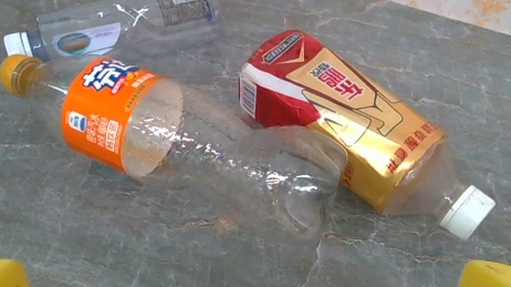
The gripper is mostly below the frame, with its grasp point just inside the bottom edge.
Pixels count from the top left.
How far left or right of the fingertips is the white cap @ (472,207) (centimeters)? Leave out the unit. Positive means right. 13.0
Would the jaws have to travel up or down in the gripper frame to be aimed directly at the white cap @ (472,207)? down
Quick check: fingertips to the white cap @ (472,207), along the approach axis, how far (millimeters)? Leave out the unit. 128
